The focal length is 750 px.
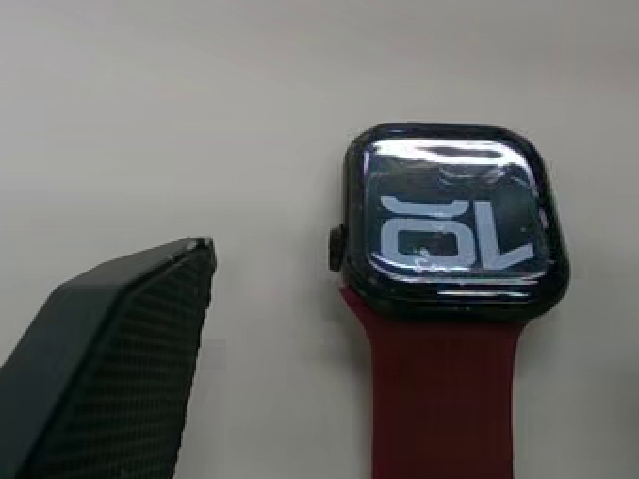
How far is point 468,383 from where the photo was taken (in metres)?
0.104

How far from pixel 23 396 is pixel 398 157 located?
0.225 ft

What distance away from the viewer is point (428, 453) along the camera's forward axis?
10.1 cm

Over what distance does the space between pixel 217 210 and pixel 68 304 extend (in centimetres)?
5.0

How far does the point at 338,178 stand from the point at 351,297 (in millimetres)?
24

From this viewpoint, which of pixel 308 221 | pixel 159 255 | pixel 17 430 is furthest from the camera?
pixel 308 221

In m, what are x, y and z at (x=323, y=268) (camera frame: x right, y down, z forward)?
(0.000, 0.005, 0.116)

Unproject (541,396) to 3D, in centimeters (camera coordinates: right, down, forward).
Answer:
(3.1, 2.3, 10.4)

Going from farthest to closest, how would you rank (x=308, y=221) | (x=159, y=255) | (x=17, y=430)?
(x=308, y=221), (x=159, y=255), (x=17, y=430)

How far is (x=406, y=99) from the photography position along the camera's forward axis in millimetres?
135

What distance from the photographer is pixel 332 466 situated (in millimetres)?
102

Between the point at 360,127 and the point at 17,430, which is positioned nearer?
the point at 17,430

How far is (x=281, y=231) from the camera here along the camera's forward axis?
120 mm

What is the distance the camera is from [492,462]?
0.329ft

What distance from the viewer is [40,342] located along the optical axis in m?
0.069

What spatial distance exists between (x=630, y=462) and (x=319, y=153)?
0.069 m

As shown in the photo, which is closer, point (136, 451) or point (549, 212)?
point (136, 451)

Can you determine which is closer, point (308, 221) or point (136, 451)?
point (136, 451)

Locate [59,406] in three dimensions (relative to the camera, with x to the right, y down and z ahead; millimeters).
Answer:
(-21, 13, 63)

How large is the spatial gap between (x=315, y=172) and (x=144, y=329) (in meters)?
0.055

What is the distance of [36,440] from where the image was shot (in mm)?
61

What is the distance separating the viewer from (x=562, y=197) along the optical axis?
0.398 ft
